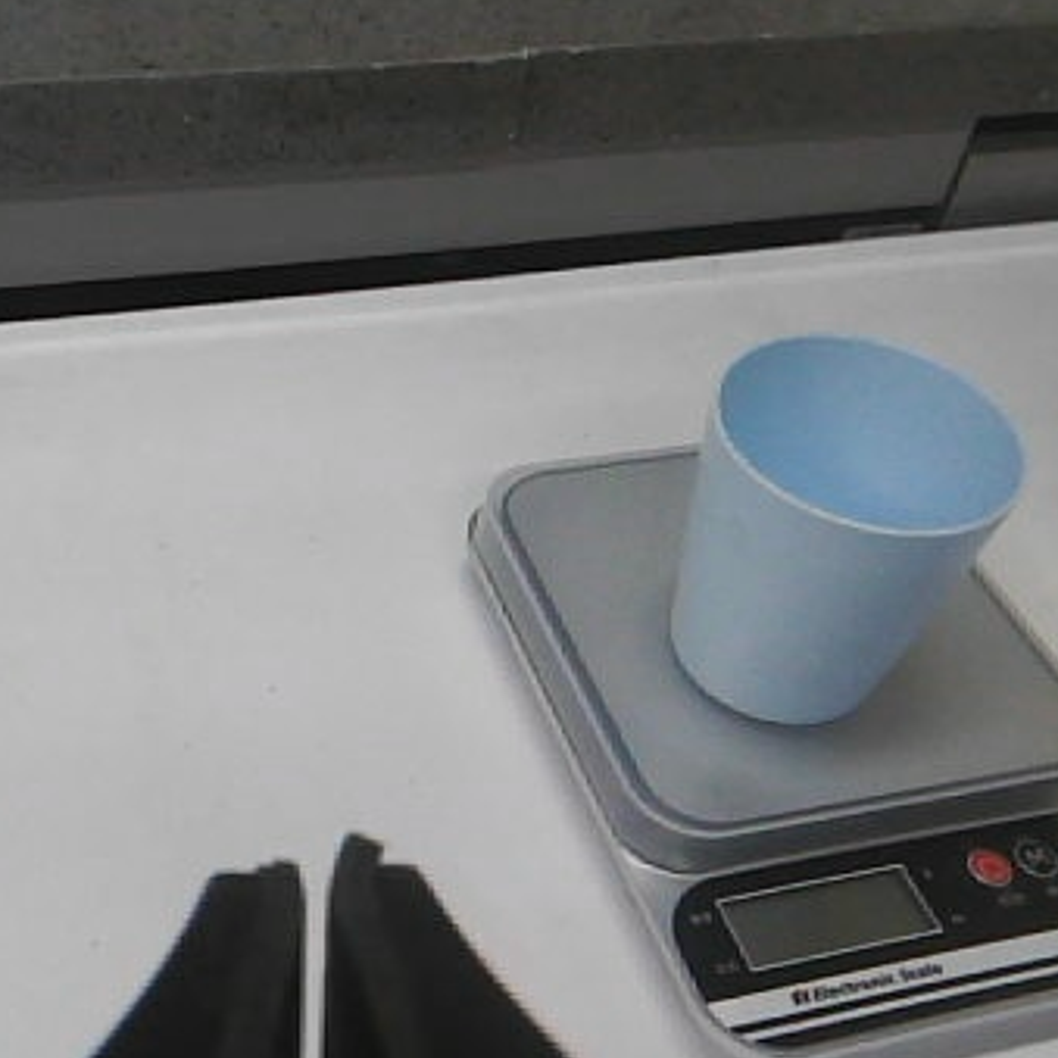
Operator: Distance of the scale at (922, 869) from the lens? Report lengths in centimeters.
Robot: 40.4 centimeters
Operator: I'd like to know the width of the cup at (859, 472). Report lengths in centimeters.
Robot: 6.4 centimeters
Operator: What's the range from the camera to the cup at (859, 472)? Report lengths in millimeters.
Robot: 413 millimeters
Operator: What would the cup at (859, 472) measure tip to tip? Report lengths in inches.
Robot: 4.0 inches
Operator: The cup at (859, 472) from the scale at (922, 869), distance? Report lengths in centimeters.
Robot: 10.6 centimeters
